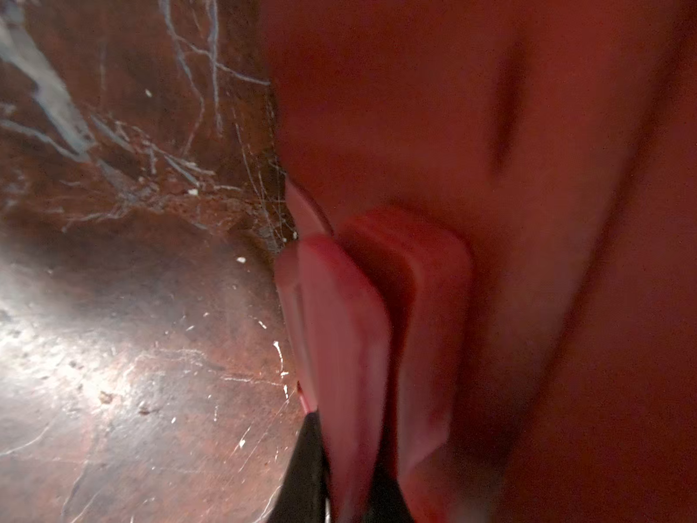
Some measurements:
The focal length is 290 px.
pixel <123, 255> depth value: 92 mm
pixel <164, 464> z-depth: 128 mm
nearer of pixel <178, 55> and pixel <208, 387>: pixel <178, 55>
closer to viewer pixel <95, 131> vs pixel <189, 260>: pixel <95, 131>
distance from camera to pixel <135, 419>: 113 mm
